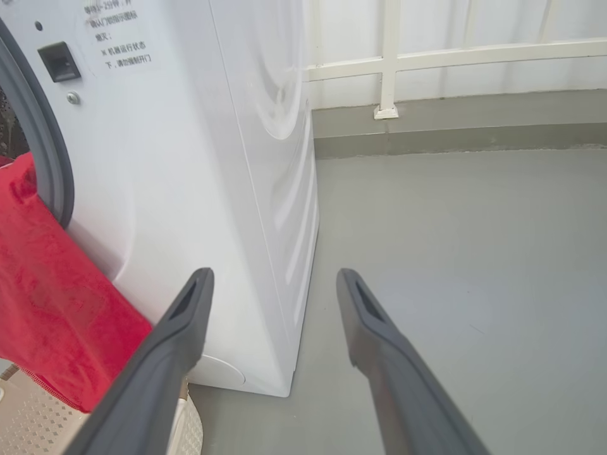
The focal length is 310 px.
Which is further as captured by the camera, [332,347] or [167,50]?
[332,347]

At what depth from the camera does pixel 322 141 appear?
88.8 centimetres

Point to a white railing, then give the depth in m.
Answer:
[392,57], 0.823 m

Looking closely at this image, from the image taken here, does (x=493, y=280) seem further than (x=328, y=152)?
No

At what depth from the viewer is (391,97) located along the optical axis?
892 millimetres

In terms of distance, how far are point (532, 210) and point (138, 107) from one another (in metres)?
0.765

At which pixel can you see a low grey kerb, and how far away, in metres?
(492, 126), 0.845 metres

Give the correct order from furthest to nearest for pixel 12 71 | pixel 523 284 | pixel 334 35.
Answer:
1. pixel 334 35
2. pixel 523 284
3. pixel 12 71

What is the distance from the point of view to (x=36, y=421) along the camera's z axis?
372mm

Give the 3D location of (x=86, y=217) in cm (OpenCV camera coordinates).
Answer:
(-19.6, -0.9, 25.7)

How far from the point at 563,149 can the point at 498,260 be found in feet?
1.576

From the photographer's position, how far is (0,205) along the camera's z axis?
0.237m

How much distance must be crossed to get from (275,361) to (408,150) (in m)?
0.726

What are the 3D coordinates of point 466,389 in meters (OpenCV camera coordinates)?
(0.211, 0.212, 0.423)

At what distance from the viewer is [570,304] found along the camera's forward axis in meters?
0.508

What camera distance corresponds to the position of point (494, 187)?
29.78 inches

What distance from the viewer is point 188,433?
1.046 feet

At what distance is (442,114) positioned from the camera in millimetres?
921

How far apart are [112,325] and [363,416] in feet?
1.072
